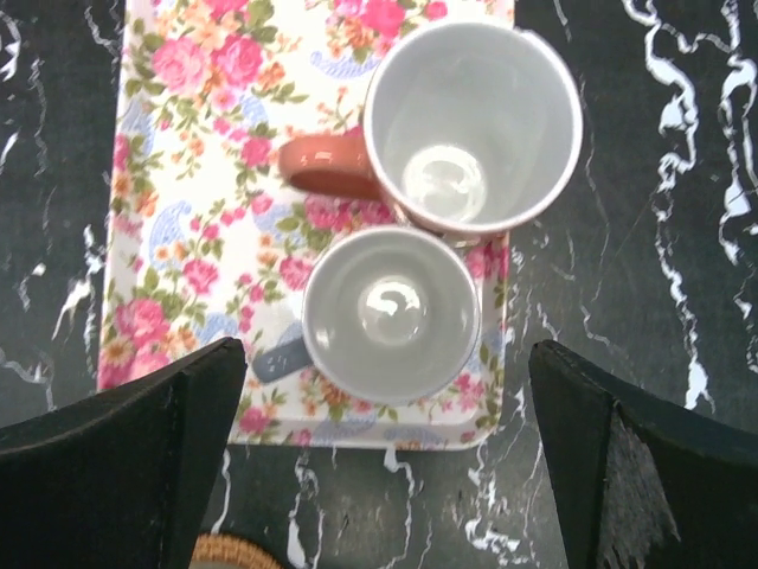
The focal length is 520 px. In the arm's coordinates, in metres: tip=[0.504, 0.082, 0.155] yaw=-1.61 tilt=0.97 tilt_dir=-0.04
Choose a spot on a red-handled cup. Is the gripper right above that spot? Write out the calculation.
Red-handled cup: pixel (475, 125)
Spot straight below the gripper: (393, 345)
Offset right in the picture ≈ 0.043 m
Offset up in the picture ≈ 0.110 m
Picture right, in the arm's axes = (cos(yaw), sin(yaw)) = (cos(-1.61), sin(-1.61)) = (-0.039, -0.999)
Picture up, in the arm's axes = (-sin(yaw), cos(yaw)) = (0.999, -0.039)
Move = offset right × picture right + offset up × picture up = 0.043 × (-0.039, -0.999) + 0.110 × (0.999, -0.039) = (0.108, -0.047) m
New position = tip + move = (0.504, 0.082) + (0.108, -0.047) = (0.612, 0.035) m
Distance to move = √(0.108² + (-0.047)²) = 0.118 m
Lined up (within 0.02 m)? 0.118 ≥ 0.02, so no
